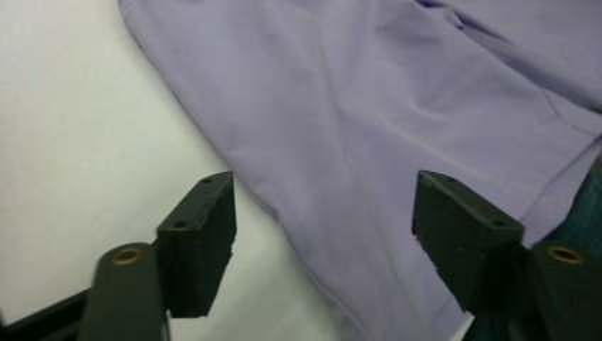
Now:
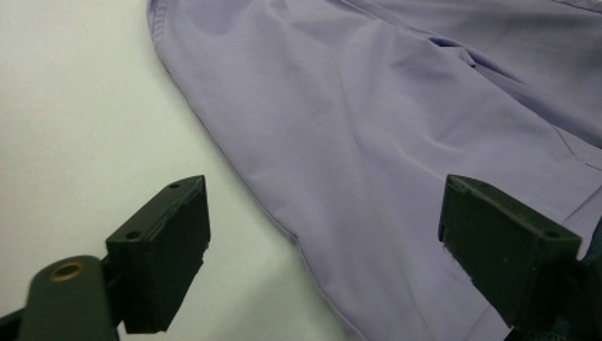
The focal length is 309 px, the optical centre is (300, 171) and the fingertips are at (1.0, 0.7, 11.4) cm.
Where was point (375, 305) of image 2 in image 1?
[355, 276]
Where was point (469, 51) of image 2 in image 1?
[456, 11]
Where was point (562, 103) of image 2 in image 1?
[552, 63]
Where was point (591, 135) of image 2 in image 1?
[579, 96]
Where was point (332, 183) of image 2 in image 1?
[313, 157]
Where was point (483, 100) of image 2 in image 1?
[470, 64]
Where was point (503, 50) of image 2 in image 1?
[493, 9]
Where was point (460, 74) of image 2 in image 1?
[447, 37]
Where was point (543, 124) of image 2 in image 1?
[530, 87]
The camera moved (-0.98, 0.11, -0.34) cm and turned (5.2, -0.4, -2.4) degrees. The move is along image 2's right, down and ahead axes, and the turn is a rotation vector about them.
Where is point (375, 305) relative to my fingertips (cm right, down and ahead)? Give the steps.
Match in image 1: (355, 276)
Lens distortion: small
Corrected for the turn = (355, 276) rotated by (-5.2, 0.4, 2.4) degrees = (354, 311)
Disparity in x = 354 - 375 = -21 px
Pixels from centre = 354 - 300 = 54 px
Depth = (focal length * move right - pixels from centre * move ahead) / disparity = (309 * (-0.98) - 54 * (-0.34)) / (-21) = (-302.82 - (-18.36)) / (-21) = -284.46 / (-21) = 13.5 cm
Right of the camera = (x - centre x) * depth / focal length = (375 - 300) * 13.5 / 309 = 3.3 cm
Down from the camera = (y - centre y) * depth / focal length = (305 - 171) * 13.5 / 309 = 5.9 cm
Offset = (right, down, depth) - fingertips = (3.3, 5.9, 13.5) - (1.0, 0.7, 11.4) = (2.3, 5.2, 2.1) cm
Is that point where the fingertips would close? no
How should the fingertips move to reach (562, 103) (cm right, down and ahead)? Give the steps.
Match in image 1: (552, 63)
Lens distortion: small
Corrected for the turn = (552, 63) rotated by (-5.2, 0.4, 2.4) degrees = (553, 103)
Disparity in x = 553 - 562 = -9 px, too small to triangulate
Estimated depth ~ 22.1 cm
Right of the camera ~ 19.0 cm
Down from the camera ~ -4.9 cm
Offset = (right, down, depth) - fingertips = (19.0, -4.9, 22.1) - (1.0, 0.7, 11.4) = (18.0, -5.6, 10.7) cm
Is that point where the fingertips would close? no
